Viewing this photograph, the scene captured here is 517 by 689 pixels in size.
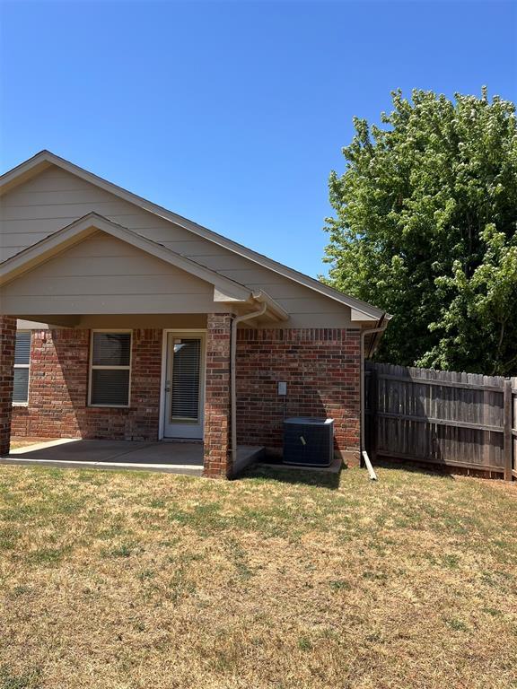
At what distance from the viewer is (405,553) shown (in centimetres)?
443

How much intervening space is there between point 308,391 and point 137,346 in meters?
3.59

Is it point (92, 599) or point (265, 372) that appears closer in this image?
point (92, 599)

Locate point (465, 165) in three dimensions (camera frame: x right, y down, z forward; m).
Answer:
(5.99, -5.19, 14.13)

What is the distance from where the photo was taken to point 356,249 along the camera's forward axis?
1714 cm

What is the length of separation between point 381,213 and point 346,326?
9.07m

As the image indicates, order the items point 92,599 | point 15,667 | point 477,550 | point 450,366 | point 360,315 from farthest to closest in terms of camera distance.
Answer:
point 450,366 > point 360,315 > point 477,550 > point 92,599 > point 15,667

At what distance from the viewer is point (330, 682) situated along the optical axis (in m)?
2.59

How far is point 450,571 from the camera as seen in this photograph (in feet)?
13.4

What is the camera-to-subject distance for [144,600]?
338cm

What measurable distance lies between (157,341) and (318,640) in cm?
742

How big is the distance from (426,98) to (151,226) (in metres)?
12.5

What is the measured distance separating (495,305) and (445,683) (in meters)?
12.2

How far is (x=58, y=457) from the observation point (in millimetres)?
7863

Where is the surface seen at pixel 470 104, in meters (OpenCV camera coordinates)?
(6.71, -7.59, 15.43)

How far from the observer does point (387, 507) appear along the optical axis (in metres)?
5.89

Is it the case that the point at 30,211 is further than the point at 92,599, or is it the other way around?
the point at 30,211

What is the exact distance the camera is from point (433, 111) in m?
16.1

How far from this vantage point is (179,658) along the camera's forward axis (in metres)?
2.75

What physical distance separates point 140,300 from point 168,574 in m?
4.24

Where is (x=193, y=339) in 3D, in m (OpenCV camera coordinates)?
(-1.30, -0.10, 9.73)

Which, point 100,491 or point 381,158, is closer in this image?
point 100,491

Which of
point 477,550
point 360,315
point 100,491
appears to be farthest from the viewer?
point 360,315
